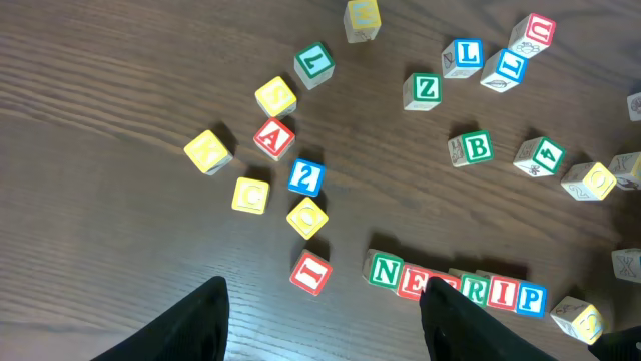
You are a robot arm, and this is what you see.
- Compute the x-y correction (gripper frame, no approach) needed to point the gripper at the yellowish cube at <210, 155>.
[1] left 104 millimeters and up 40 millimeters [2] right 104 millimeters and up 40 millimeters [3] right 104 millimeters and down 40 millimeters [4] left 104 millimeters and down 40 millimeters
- 4
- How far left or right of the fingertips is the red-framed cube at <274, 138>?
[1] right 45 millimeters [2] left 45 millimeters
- 2
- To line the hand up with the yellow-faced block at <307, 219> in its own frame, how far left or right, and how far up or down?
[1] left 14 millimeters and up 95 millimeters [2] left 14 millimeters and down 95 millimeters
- 2
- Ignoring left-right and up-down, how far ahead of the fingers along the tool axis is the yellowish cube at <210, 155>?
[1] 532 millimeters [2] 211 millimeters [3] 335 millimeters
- 2
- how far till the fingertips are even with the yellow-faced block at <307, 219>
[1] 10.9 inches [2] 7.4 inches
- 2
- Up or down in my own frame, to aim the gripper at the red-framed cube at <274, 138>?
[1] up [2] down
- 2
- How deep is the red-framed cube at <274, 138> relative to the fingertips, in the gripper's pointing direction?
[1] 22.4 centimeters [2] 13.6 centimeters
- 1
